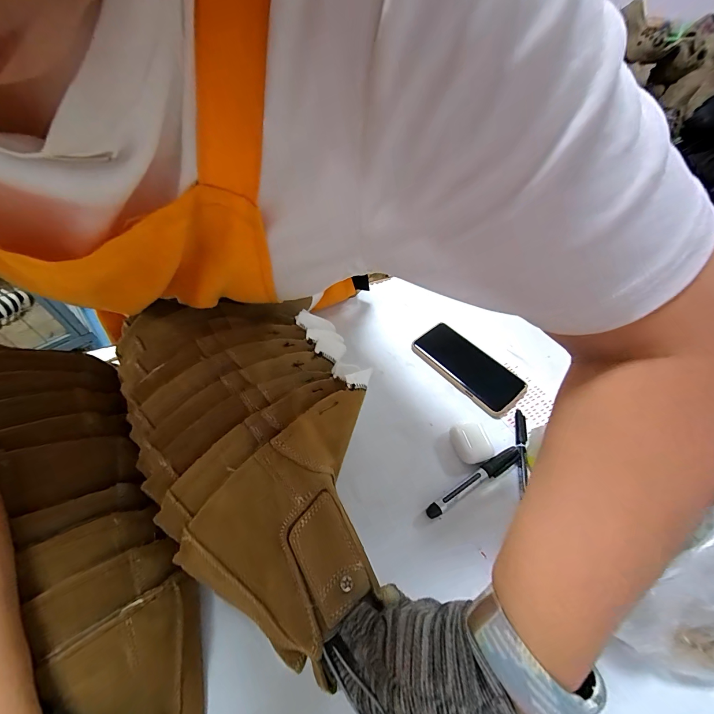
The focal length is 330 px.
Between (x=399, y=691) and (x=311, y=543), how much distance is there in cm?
9.0

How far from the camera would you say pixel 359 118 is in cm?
13.0

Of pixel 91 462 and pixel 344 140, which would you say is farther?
pixel 91 462

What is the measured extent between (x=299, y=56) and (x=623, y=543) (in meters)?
0.256

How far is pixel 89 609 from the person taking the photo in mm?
229

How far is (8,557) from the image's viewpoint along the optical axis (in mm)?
204

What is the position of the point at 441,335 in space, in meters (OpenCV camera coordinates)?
(0.133, -0.033, 0.518)

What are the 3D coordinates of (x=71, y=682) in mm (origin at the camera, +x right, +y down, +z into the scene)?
(-183, 208, 209)

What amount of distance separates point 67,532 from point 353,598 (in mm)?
214

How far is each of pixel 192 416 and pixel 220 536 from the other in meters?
0.092

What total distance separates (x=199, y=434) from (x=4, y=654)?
148 millimetres

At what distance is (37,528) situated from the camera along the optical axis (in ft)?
0.759

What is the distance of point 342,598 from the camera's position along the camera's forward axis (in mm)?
212

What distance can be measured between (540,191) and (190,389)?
0.270m

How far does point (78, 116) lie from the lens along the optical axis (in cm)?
12.9

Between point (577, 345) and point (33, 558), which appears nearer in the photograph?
point (577, 345)

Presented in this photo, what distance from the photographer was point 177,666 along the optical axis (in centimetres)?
25.4

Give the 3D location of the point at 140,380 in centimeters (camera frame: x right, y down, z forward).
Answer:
(-19.2, 2.1, 29.1)

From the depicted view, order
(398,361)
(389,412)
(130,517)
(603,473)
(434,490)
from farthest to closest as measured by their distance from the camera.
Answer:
(398,361) > (389,412) > (434,490) > (130,517) > (603,473)

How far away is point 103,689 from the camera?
217mm

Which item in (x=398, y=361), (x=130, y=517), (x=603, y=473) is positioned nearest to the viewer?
(x=603, y=473)

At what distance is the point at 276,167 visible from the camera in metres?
0.157
